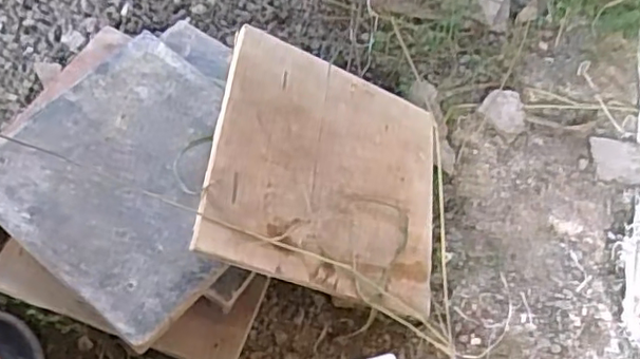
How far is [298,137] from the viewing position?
63.5cm

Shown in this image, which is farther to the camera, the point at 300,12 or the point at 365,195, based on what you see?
the point at 300,12

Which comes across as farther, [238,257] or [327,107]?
[327,107]

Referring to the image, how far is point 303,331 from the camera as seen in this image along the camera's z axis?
2.105ft

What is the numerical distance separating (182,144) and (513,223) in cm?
36.9

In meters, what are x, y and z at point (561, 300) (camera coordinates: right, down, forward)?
(0.255, 0.128, 0.687)

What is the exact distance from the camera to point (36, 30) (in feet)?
2.501

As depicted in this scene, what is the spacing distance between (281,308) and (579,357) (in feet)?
1.000

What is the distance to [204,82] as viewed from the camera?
682 millimetres

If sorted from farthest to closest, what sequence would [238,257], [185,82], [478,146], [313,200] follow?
[478,146]
[185,82]
[313,200]
[238,257]

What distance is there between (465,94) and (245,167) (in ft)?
1.078

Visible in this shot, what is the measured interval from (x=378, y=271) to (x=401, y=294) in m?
0.033

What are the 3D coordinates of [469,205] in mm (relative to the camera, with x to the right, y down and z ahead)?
(169, 29, 733)

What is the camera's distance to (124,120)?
2.138 ft

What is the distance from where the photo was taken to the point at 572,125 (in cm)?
78.7

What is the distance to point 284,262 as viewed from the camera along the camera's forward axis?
1.907 feet

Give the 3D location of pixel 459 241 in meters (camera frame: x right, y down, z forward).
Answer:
(0.153, 0.068, 0.712)

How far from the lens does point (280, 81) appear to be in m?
0.645

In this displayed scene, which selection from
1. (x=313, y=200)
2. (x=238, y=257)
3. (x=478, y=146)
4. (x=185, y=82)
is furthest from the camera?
(x=478, y=146)

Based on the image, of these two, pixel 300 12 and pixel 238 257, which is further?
pixel 300 12

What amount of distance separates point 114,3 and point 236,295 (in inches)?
15.66

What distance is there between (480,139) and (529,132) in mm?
62

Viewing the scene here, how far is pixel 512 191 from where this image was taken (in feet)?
2.433
